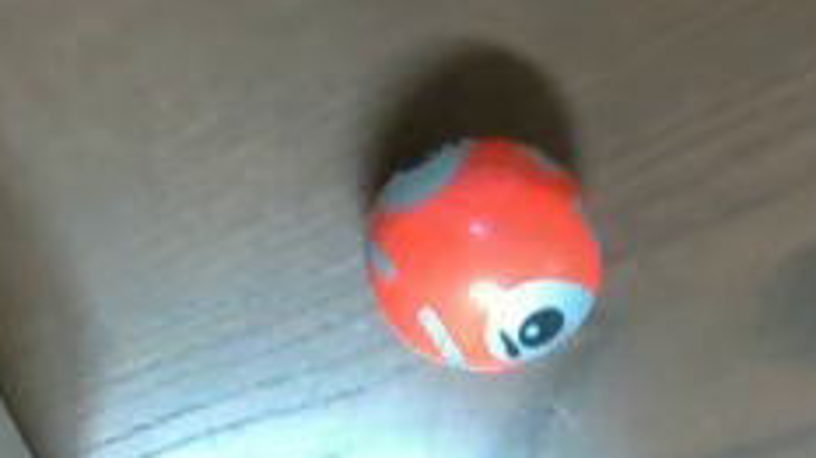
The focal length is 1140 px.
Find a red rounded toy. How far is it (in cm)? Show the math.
Position in the image: (485, 260)
Endpoints: (369, 255), (600, 255)
Apparent span = 600 - 369 = 231 px
True span ≈ 5.6 cm
Distance = focal length × true span / apparent span = 1140 × 5.6 / 231 = 27.6 cm
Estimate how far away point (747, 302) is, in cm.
32.6
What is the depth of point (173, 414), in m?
0.328
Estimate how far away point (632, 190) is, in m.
0.320
